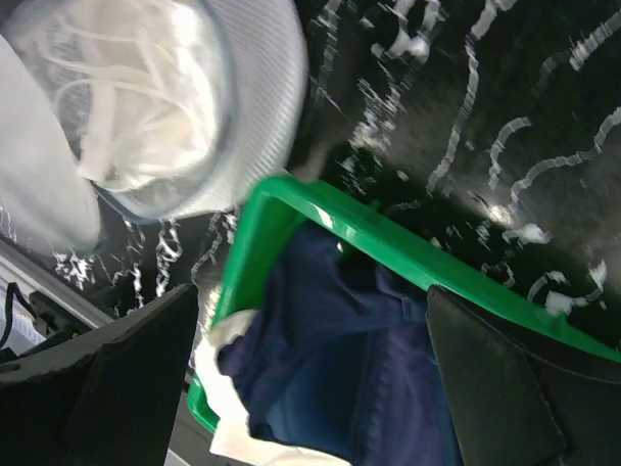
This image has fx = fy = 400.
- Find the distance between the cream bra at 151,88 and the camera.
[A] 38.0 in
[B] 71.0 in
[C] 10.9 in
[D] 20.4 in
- C
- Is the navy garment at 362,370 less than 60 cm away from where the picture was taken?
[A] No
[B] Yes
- B
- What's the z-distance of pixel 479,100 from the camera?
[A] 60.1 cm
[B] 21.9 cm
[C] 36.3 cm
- B
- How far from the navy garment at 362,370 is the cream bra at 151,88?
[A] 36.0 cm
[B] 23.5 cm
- B
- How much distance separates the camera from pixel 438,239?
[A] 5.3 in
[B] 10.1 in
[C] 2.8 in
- B
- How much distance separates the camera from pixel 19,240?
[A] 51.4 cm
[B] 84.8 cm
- A
